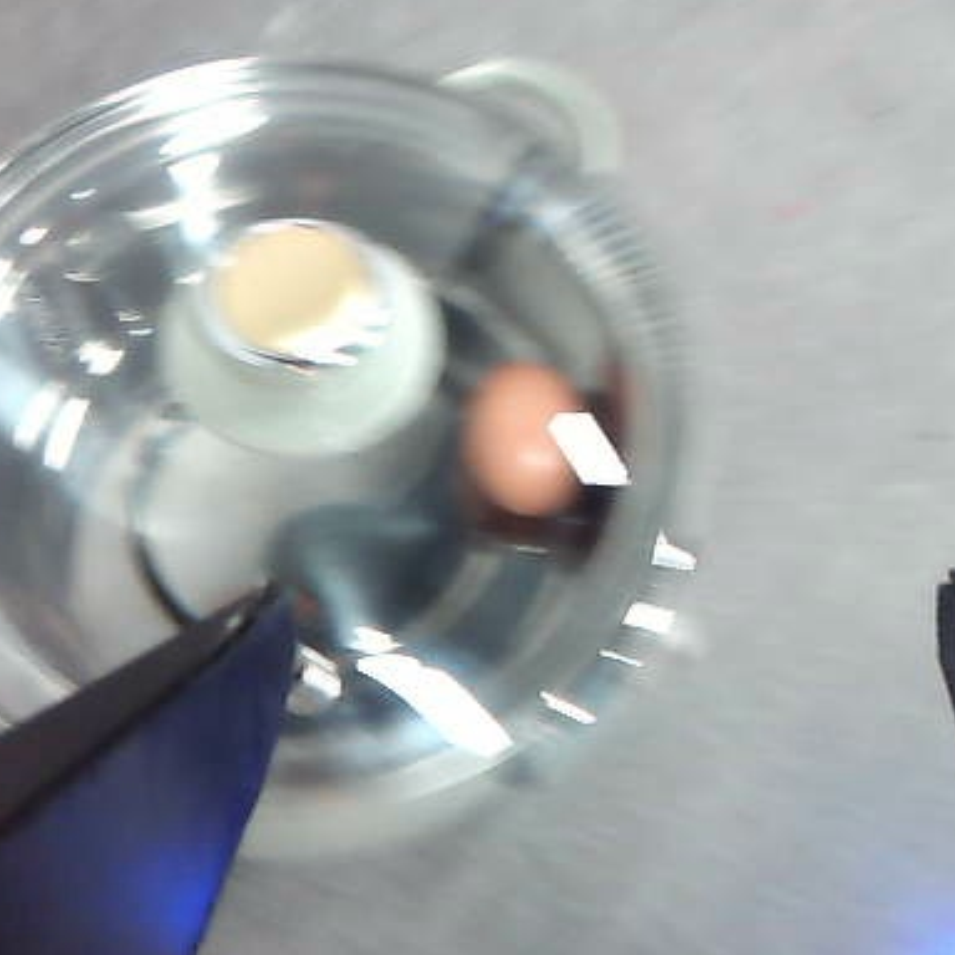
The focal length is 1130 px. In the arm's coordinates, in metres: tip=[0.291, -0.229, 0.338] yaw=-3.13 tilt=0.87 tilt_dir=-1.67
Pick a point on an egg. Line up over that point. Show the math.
Egg: pixel (516, 466)
Where the gripper would land: (502, 882)
Gap right in the picture ≈ -0.004 m
Gap up in the picture ≈ 0.131 m
Picture right, in the arm's axes = (cos(yaw), sin(yaw)) = (cos(-3.13), sin(-3.13)) = (-1.000, -0.012)
Picture up, in the arm's axes = (-sin(yaw), cos(yaw)) = (0.012, -1.000)
Move = gap right × picture right + gap up × picture up = -0.004 × (-1.000, -0.012) + 0.131 × (0.012, -1.000) = (0.006, -0.131) m
New position = tip + move = (0.291, -0.229) + (0.006, -0.131) = (0.297, -0.360) m
Length of the move = √(0.006² + (-0.131)²) = 0.131 m
Already lined up (within 0.02 m)? 0.131 ≥ 0.02, so no
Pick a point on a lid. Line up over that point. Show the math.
Lid: pixel (312, 329)
Where the gripper would land: (502, 882)
Gap right in the picture ≈ -0.061 m
Gap up in the picture ≈ 0.112 m
Picture right, in the arm's axes = (cos(yaw), sin(yaw)) = (cos(-3.13), sin(-3.13)) = (-1.000, -0.012)
Picture up, in the arm's axes = (-sin(yaw), cos(yaw)) = (0.012, -1.000)
Move = gap right × picture right + gap up × picture up = -0.061 × (-1.000, -0.012) + 0.112 × (0.012, -1.000) = (0.062, -0.111) m
New position = tip + move = (0.291, -0.229) + (0.062, -0.111) = (0.353, -0.340) m
Length of the move = √(0.062² + (-0.111)²) = 0.127 m
Already lined up (within 0.02 m)? 0.127 ≥ 0.02, so no
